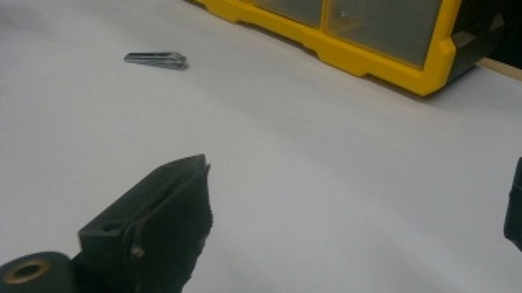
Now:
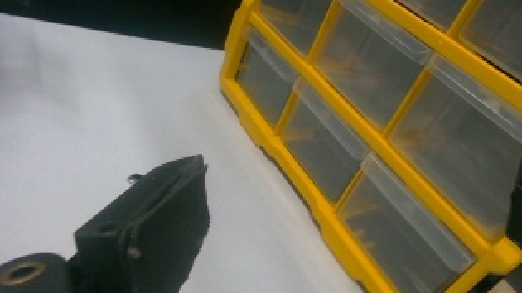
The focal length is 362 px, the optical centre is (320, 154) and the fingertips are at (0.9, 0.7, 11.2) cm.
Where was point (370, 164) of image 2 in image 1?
out of view
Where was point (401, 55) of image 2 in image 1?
out of view
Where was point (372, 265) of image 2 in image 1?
[375, 54]
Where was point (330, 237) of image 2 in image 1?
[328, 54]
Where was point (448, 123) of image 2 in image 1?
out of view
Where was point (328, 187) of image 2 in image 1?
[310, 17]
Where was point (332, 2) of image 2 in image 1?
out of view
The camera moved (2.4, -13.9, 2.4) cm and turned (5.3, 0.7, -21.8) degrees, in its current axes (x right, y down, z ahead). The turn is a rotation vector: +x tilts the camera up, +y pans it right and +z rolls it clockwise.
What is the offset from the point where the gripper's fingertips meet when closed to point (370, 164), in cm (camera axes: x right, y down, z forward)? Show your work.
Match in image 1: out of view, so can't triangulate
Estimated depth ≈ 30.8 cm
Right of the camera = (x - centre x) * depth / focal length = (370 - 320) * 30.8 / 362 = 4.3 cm
Down from the camera = (y - centre y) * depth / focal length = (164 - 154) * 30.8 / 362 = 0.9 cm
Offset = (right, down, depth) - fingertips = (4.3, 0.9, 30.8) - (0.9, 0.7, 11.2) = (3.4, 0.2, 19.6) cm
Is that point where the fingertips would close? no
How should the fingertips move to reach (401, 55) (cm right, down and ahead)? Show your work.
Match in image 1: out of view, so can't triangulate
Estimated depth ≈ 29.1 cm
Right of the camera ≈ 6.6 cm
Down from the camera ≈ -8.1 cm
Offset = (right, down, depth) - fingertips = (6.6, -8.1, 29.1) - (0.9, 0.7, 11.2) = (5.7, -8.8, 17.9) cm
Is that point where the fingertips would close? no
